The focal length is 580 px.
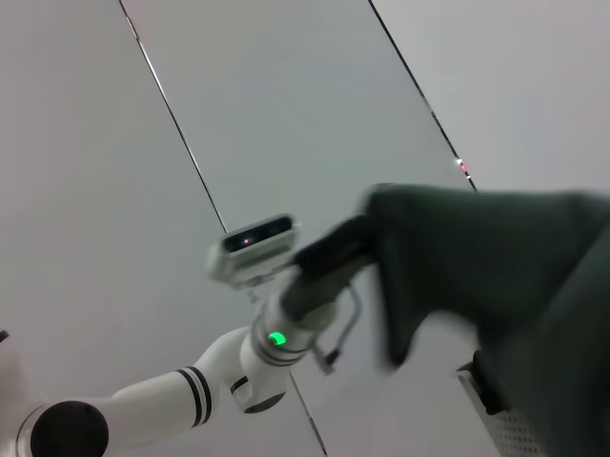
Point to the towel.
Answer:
(477, 257)

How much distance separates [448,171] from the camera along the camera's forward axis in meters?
0.903

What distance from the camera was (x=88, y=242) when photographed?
0.804 metres

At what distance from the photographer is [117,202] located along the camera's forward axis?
82.8 cm

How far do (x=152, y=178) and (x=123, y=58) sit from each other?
0.679ft

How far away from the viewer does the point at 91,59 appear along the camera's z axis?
89.4 cm

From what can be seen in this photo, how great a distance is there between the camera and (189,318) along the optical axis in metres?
0.789

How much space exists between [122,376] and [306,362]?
0.241m

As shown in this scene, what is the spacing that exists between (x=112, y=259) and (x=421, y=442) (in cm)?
48.7

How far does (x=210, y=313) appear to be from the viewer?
2.608 feet

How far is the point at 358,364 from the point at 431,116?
40.8 cm

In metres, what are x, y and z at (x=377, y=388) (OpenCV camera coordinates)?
(0.091, 0.218, 0.791)

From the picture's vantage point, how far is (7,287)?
2.524 feet

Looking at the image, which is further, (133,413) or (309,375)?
(309,375)

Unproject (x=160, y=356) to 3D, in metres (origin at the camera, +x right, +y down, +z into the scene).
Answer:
(-0.200, 0.168, 0.768)

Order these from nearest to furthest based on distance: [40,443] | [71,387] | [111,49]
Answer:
1. [40,443]
2. [71,387]
3. [111,49]

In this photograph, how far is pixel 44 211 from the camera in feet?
2.654

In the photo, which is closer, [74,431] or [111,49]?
[74,431]
